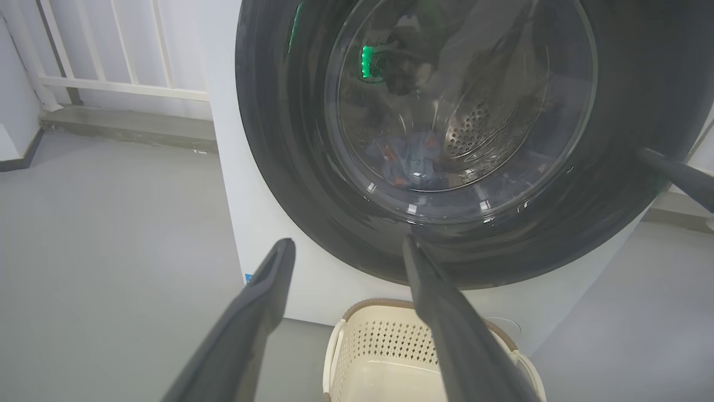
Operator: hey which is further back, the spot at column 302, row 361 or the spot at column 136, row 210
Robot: The spot at column 136, row 210 is the more distant one.
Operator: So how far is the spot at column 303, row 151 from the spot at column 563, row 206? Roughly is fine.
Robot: Close to 31 centimetres.
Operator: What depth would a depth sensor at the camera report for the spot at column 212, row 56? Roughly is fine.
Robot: 31 centimetres.
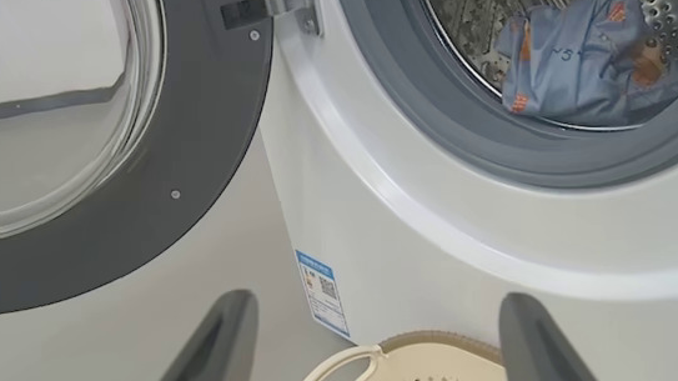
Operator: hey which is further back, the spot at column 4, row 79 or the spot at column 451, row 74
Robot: The spot at column 451, row 74 is the more distant one.
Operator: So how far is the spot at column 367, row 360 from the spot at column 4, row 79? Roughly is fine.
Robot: Close to 36 centimetres.
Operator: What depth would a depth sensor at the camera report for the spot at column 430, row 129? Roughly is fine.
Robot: 47 centimetres.
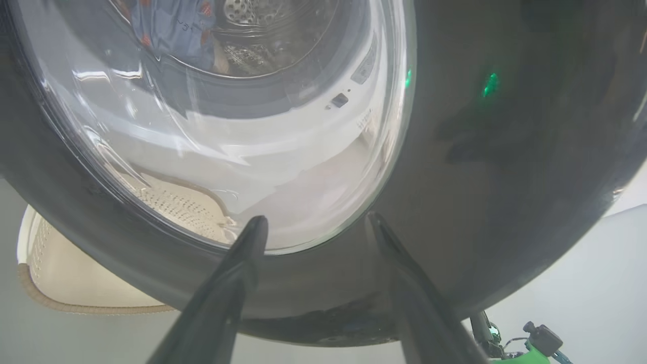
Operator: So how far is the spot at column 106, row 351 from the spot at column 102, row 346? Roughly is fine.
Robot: Close to 1 centimetre.
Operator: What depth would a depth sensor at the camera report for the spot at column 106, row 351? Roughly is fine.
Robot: 38 centimetres.
